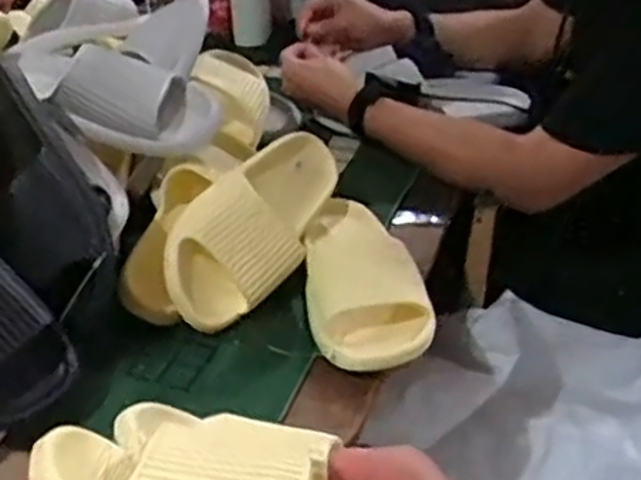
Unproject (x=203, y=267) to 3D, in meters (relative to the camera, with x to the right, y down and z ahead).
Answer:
(-0.107, 0.025, 0.748)

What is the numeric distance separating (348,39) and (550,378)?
21.67 inches

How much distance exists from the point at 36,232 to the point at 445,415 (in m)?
0.471

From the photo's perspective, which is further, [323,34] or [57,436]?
[323,34]

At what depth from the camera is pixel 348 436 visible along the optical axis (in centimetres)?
63.6

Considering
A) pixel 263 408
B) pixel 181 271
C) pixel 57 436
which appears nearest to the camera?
pixel 57 436

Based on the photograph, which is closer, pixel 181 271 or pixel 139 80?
pixel 181 271

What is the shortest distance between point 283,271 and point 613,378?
495 mm

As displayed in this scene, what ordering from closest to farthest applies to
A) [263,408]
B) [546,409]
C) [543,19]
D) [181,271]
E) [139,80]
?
[263,408] < [181,271] < [139,80] < [546,409] < [543,19]

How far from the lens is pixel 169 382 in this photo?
68.3cm

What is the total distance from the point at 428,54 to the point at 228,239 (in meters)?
0.626

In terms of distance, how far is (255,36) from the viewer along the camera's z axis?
62.79 inches

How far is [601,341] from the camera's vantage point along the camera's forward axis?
1.060 metres

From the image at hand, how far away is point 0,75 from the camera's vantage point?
28.47 inches

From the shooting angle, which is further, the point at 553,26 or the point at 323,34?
the point at 553,26

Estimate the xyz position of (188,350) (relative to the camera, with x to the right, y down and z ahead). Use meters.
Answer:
(-0.117, 0.097, 0.724)

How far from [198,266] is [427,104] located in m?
0.468

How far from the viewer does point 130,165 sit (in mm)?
872

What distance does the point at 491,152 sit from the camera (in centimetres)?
100.8

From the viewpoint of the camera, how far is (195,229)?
0.748 metres

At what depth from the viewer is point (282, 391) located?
674mm

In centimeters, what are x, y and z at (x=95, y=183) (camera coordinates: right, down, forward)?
(-20.7, -5.2, 74.5)

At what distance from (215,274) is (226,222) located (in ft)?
0.164
